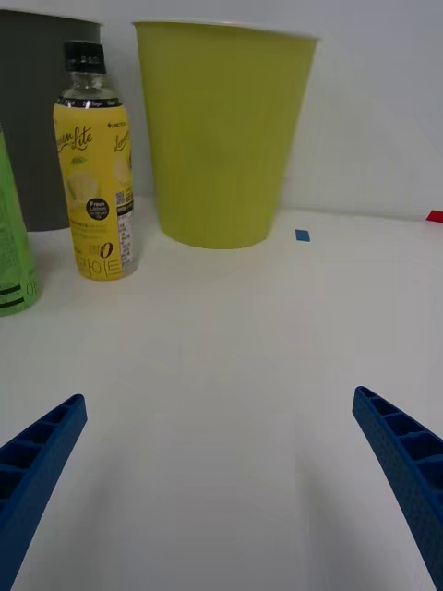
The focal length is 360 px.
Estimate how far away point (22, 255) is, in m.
0.309
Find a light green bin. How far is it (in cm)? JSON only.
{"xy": [222, 130], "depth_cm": 37.2}
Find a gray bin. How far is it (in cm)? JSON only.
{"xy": [32, 120], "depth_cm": 39.2}
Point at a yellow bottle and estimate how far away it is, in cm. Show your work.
Position in the image: (95, 175)
Opposite edges: (82, 42), (108, 279)
Span in the image = √((108 - 82)² + (279 - 42)²) = 238 px
True span ≈ 20.5 cm
Depth = focal length · true span / span in the image = 360 · 20.5 / 238 = 31.0 cm
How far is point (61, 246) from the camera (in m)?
0.437
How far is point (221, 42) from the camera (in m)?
0.318
